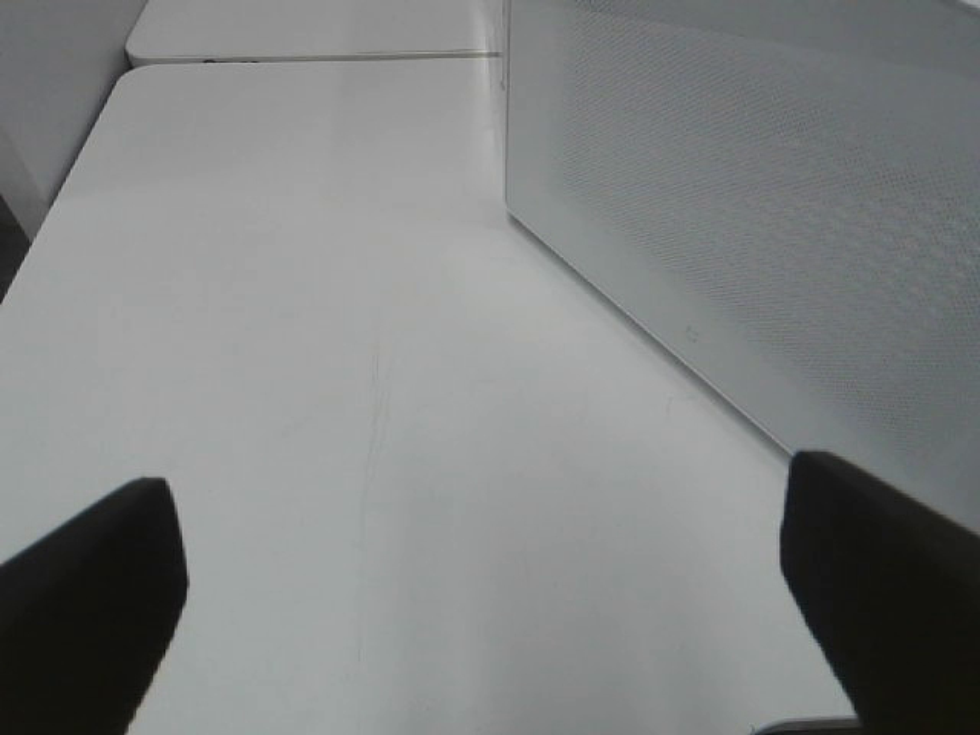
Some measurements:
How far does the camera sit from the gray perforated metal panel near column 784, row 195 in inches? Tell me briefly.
The gray perforated metal panel near column 784, row 195 sits about 12.8 inches away.
